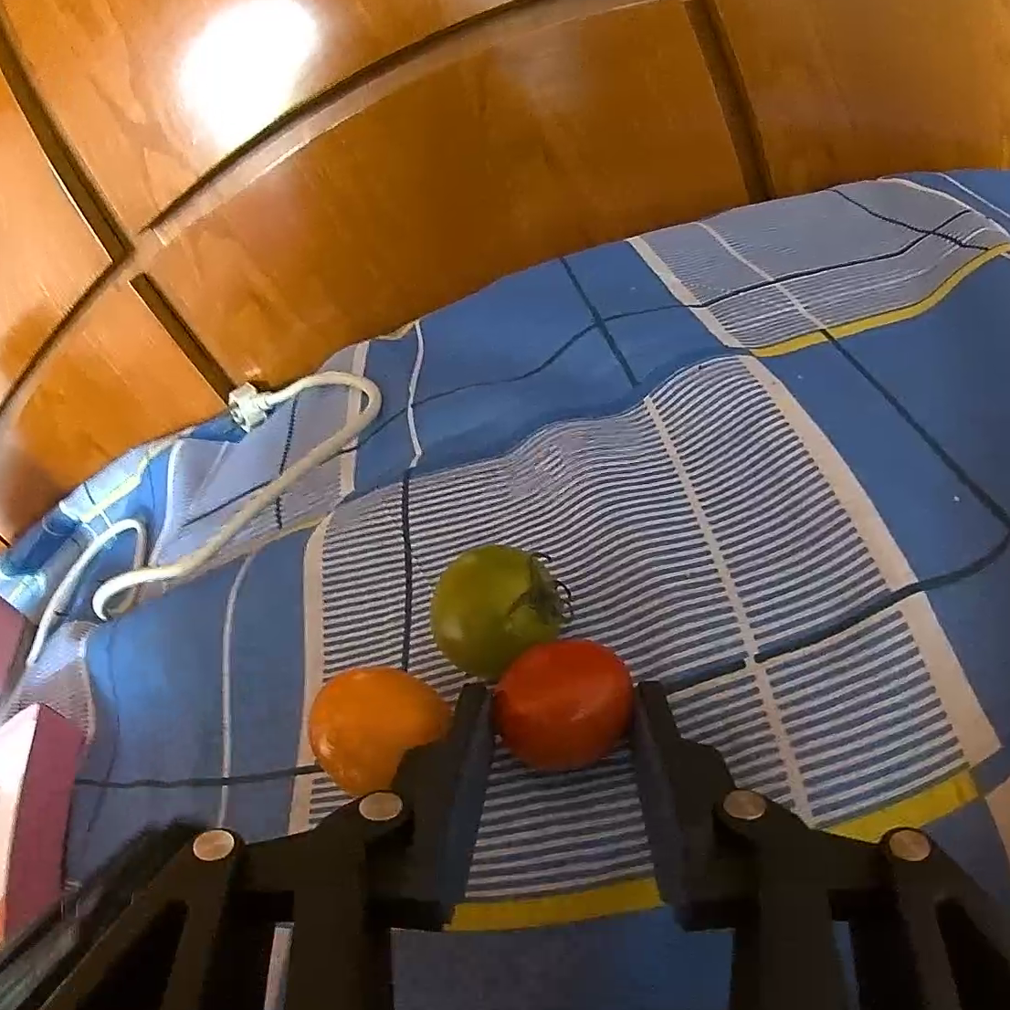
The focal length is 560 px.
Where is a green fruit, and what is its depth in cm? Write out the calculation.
Pixel: (498, 602)
Endpoints: (436, 645), (547, 568)
Size in pixels = √((547 - 436)² + (645 - 568)²) = 135 px
True size ≈ 3.3 cm
Depth = focal length · true size / size in pixels = 560 · 3.3 / 135 = 13.7 cm
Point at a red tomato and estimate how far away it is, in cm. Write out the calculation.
Pixel: (563, 700)
Endpoints: (494, 704), (631, 704)
Size in pixels = 631 - 494 = 137 px
True size ≈ 2.9 cm
Depth = focal length · true size / size in pixels = 560 · 2.9 / 137 = 11.9 cm
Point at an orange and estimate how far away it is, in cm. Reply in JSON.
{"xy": [371, 712], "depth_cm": 12.1}
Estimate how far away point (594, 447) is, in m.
0.19
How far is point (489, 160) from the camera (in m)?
0.27
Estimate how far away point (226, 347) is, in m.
0.32
